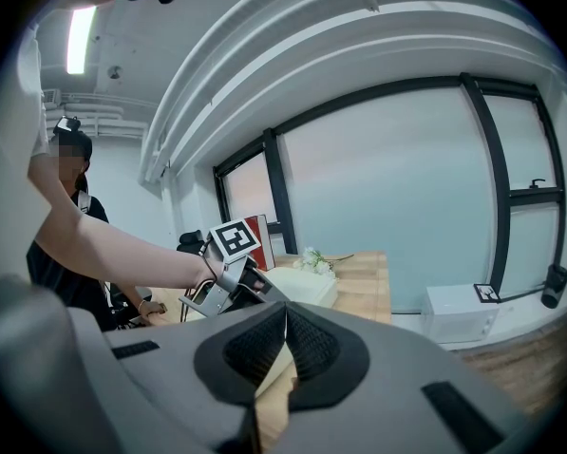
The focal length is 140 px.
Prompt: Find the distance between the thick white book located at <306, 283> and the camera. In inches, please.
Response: 14.1 in

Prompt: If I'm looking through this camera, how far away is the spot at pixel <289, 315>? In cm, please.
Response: 9.5 cm

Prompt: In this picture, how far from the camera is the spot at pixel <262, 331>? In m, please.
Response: 0.074 m

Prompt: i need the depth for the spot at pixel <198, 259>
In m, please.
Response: 0.217 m

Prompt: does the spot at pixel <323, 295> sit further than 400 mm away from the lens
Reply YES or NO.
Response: NO

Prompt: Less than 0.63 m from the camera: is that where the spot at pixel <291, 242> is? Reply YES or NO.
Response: NO

